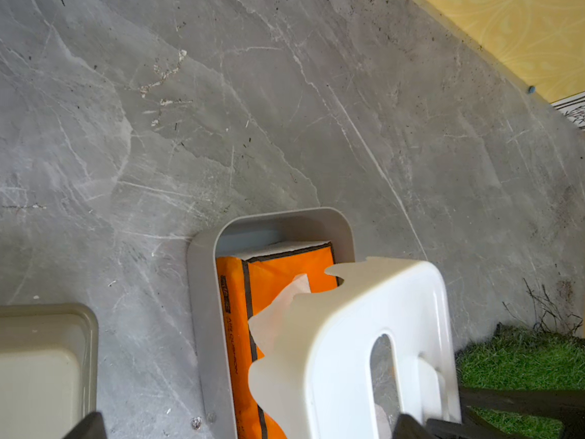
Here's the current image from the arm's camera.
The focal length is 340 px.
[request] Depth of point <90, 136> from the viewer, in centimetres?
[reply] 26.4 centimetres
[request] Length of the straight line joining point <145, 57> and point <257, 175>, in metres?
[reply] 0.142 metres
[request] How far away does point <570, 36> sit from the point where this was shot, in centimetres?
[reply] 56.6 centimetres
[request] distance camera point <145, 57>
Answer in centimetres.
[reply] 29.6 centimetres
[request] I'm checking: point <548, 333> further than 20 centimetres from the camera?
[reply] yes
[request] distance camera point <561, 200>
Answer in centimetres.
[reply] 64.7 centimetres
